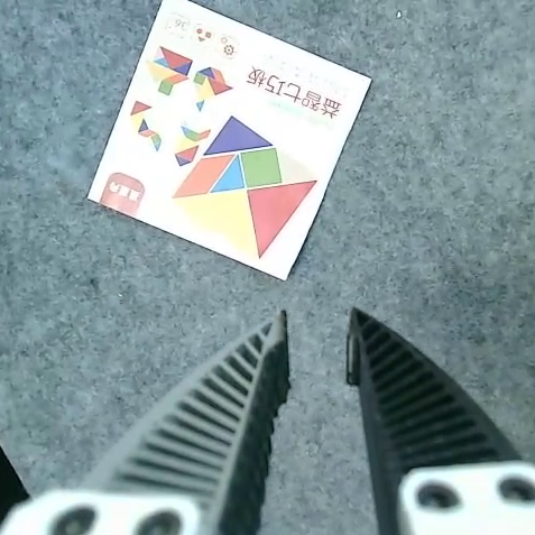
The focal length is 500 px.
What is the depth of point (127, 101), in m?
0.22
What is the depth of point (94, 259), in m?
0.23
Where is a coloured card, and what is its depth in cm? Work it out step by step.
Location: (233, 123)
Endpoints: (185, 238), (269, 36)
Apparent size = √((269 - 185)² + (238 - 36)²) = 219 px
Real size ≈ 9.6 cm
Distance = focal length × real size / apparent size = 500 × 9.6 / 219 = 21.9 cm
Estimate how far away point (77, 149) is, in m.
0.22
